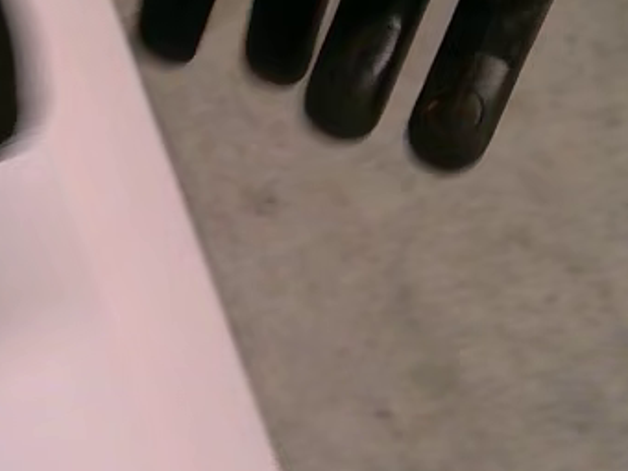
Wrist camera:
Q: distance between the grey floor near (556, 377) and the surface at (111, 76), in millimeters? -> about 429 mm
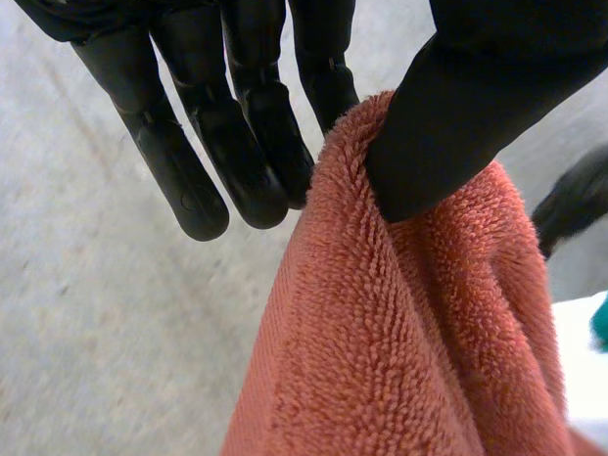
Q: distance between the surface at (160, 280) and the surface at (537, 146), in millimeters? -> about 1192 mm
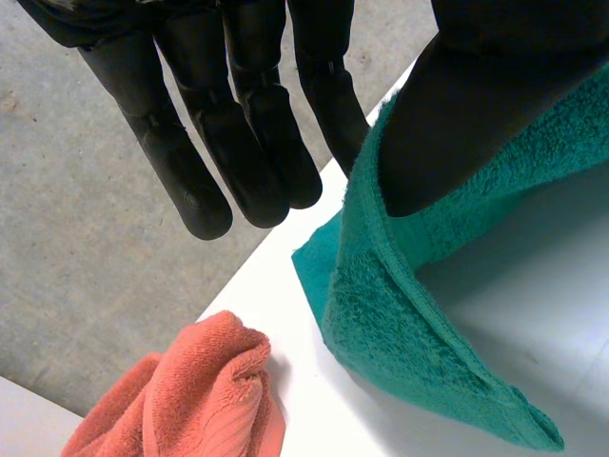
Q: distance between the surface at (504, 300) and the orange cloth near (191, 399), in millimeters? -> about 220 mm
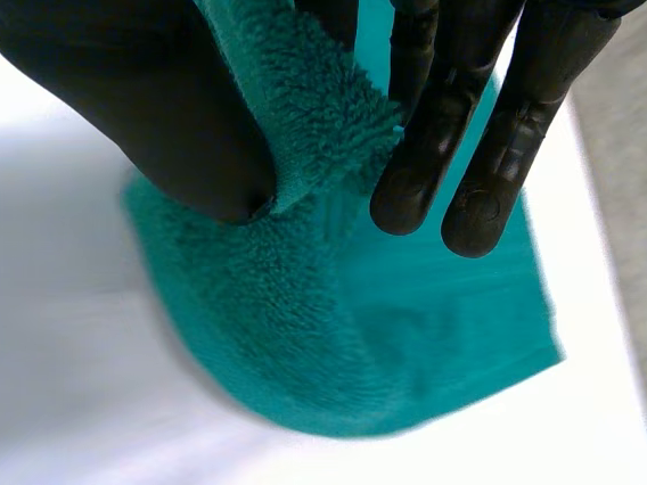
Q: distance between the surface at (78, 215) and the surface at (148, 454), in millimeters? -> about 85 mm
